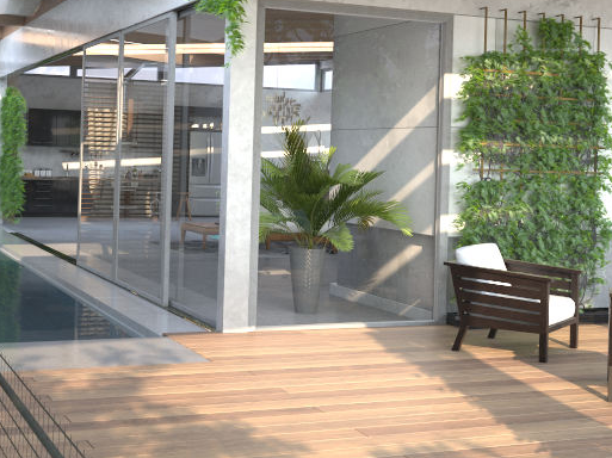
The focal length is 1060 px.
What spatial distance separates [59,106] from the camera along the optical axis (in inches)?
892

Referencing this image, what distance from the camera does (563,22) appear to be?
9335 mm

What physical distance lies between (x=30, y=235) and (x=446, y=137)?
10.1m

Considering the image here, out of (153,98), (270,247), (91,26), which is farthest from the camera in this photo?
(91,26)

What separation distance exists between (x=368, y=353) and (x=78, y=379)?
219 centimetres

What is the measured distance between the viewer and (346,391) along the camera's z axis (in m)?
6.39

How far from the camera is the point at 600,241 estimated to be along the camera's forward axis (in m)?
9.59

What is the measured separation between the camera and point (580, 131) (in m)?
9.43

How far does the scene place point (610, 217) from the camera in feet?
32.3

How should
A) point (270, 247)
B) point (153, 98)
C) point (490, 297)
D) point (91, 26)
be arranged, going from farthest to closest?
point (91, 26), point (153, 98), point (270, 247), point (490, 297)

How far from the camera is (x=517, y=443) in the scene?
5.39 m

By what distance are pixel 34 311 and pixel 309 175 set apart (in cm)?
295

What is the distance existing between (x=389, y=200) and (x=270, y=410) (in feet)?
11.2

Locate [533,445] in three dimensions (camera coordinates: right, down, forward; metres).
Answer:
(1.12, 1.06, 5.35)

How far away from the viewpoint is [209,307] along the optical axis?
888 cm

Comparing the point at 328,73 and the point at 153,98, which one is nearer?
the point at 328,73

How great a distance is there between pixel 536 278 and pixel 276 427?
278 centimetres

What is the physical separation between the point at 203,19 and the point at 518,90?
9.09 feet

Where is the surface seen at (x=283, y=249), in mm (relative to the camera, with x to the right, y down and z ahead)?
(-184, 164, 8527)

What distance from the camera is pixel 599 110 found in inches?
373

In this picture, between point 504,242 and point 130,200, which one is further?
point 130,200

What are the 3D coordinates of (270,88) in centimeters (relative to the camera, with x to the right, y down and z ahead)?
(-29, -112, 838)

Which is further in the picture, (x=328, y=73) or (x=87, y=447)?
(x=328, y=73)
